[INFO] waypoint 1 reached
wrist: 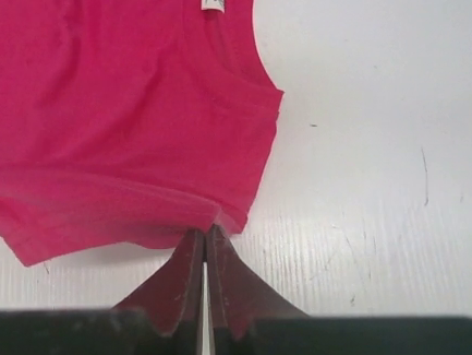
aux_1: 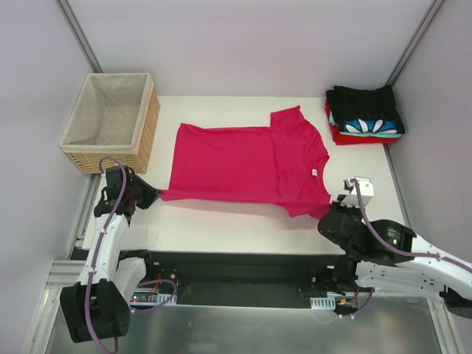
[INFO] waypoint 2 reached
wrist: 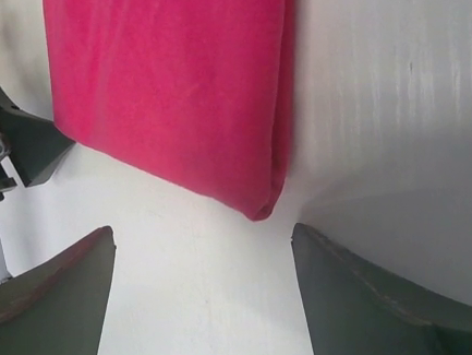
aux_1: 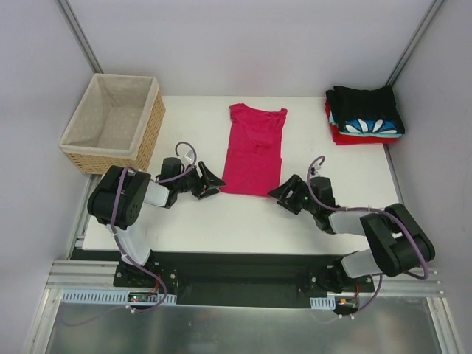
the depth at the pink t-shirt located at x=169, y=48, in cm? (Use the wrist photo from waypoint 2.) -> about 16.6 cm
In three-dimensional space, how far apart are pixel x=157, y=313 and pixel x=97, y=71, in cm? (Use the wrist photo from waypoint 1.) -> about 34.1 cm
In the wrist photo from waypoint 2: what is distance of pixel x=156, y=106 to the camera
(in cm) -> about 18.1 cm
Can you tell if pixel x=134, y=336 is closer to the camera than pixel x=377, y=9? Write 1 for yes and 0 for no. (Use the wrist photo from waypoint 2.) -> 0
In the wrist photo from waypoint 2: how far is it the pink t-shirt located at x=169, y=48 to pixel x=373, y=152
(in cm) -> about 8.8 cm
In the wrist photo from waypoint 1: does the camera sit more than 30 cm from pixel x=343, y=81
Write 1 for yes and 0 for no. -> 1
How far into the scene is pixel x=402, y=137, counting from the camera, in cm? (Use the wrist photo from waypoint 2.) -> about 11.9 cm
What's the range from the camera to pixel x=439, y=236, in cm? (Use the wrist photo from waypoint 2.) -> about 11.7 cm
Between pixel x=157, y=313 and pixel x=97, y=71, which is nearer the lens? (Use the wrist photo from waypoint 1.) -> pixel x=157, y=313
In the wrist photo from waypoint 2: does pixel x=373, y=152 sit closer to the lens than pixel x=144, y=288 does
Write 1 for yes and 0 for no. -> 1
